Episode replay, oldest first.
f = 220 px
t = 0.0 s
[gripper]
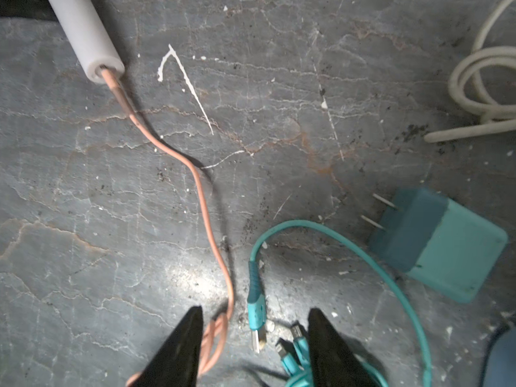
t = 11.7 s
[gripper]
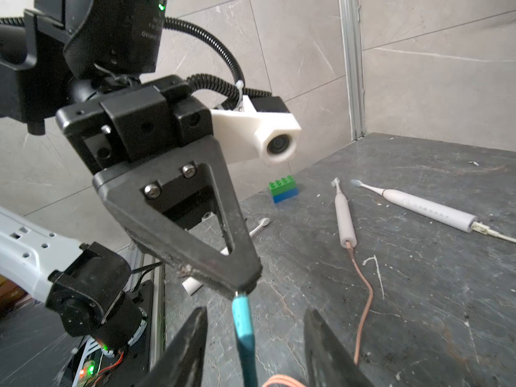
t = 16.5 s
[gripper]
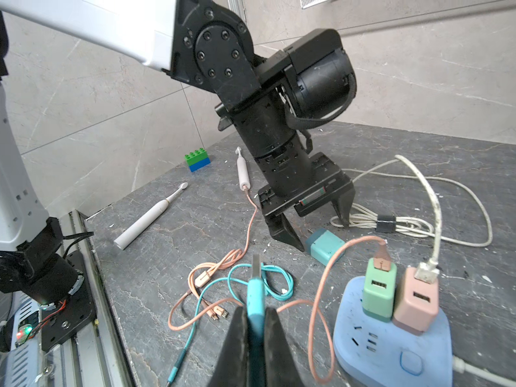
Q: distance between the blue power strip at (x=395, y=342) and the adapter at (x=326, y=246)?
approximately 12.6 centimetres
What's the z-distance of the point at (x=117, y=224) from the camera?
approximately 51.9 centimetres
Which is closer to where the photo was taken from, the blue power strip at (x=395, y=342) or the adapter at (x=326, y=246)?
the blue power strip
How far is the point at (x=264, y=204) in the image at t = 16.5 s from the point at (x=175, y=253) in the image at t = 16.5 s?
approximately 22.8 centimetres
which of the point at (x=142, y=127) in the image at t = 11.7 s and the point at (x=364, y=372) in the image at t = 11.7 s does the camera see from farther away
the point at (x=364, y=372) in the image at t = 11.7 s
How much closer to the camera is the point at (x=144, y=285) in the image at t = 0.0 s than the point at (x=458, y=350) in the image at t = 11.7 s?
5.4 centimetres
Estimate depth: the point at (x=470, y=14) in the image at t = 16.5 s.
approximately 40.4 centimetres
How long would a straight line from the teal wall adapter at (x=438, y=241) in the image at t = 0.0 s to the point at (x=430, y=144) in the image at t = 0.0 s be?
approximately 5.8 centimetres
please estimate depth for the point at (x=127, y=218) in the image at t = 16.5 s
approximately 52.9 centimetres
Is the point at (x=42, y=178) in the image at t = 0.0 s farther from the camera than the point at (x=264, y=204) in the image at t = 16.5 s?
no
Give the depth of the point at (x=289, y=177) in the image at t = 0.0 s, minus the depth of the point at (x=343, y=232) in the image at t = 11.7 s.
-21.5 centimetres
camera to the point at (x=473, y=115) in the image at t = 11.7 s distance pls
approximately 47.3 centimetres
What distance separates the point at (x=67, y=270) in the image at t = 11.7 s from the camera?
approximately 26.5 centimetres
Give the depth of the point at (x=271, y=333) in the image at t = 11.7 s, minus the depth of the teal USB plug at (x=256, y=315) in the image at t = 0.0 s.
14.4 centimetres
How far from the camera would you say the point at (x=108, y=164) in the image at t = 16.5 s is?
approximately 64.4 centimetres
